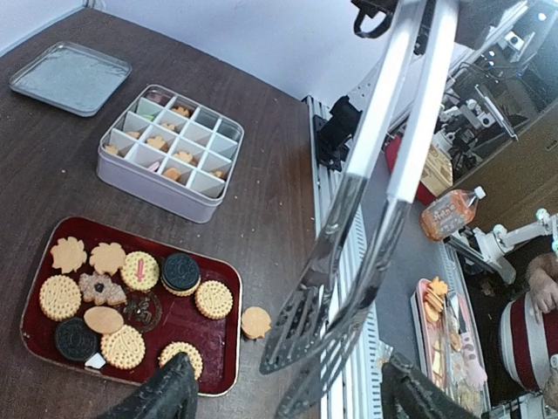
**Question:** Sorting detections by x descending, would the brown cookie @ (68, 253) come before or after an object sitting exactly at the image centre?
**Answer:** after

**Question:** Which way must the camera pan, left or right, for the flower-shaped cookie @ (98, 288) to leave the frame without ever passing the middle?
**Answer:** right

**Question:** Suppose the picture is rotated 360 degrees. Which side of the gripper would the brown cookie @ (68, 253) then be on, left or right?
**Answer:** left

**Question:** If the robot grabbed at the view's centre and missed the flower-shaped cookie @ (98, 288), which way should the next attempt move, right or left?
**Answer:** left

